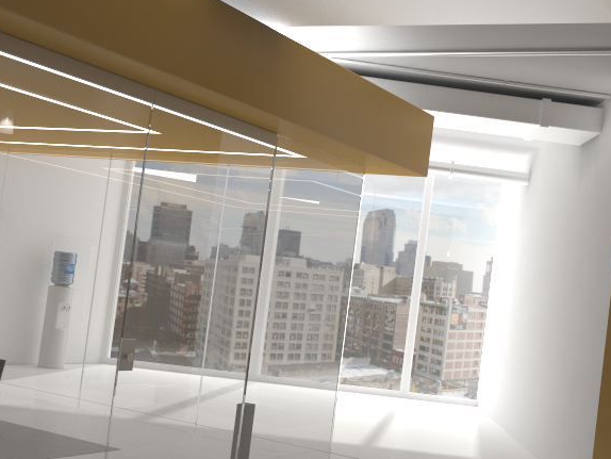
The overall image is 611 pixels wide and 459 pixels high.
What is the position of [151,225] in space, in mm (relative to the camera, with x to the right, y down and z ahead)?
(-1211, -30, 7651)

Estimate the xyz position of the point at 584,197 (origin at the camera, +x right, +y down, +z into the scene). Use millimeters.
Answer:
(3414, -394, 11309)

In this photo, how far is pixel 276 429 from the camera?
9.34 meters

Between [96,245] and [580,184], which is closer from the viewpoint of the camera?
[96,245]

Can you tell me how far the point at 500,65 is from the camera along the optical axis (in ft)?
33.0

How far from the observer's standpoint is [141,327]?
7.63 meters

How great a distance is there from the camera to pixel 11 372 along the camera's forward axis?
659 centimetres

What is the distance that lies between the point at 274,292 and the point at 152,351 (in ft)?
5.60

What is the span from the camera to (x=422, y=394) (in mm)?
17639

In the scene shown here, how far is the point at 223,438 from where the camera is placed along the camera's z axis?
8637mm

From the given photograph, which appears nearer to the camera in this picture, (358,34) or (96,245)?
(96,245)

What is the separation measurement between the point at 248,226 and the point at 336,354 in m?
2.22

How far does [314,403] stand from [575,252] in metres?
3.90

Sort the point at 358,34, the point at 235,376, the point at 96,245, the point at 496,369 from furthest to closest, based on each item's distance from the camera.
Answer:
the point at 496,369
the point at 358,34
the point at 235,376
the point at 96,245

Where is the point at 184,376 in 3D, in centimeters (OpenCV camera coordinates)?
(-102, 125, 812)

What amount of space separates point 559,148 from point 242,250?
6.27 meters

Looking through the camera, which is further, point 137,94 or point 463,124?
point 463,124

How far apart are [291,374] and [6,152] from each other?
405 cm

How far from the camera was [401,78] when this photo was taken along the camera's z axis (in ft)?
37.2

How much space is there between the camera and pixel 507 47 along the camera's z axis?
9348mm

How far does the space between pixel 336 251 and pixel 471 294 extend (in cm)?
821

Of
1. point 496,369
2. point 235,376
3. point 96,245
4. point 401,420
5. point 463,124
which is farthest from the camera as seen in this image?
point 496,369

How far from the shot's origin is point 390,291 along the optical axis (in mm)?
17796
